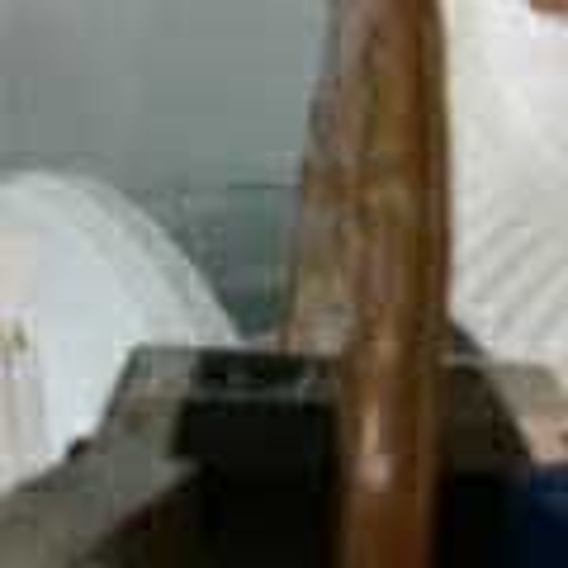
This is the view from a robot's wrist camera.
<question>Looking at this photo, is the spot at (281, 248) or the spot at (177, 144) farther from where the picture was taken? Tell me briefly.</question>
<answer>The spot at (177, 144) is more distant.</answer>
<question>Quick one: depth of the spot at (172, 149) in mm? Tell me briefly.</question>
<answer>About 304 mm from the camera.</answer>
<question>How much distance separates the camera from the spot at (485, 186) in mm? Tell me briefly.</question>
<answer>185 mm.</answer>
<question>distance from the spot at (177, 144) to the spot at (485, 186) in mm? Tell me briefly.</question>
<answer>approx 158 mm</answer>
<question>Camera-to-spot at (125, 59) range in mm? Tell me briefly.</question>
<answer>About 316 mm from the camera.</answer>
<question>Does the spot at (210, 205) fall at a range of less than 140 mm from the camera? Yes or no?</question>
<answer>No.</answer>
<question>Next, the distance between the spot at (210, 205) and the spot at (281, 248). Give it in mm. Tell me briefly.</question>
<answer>Around 45 mm.</answer>
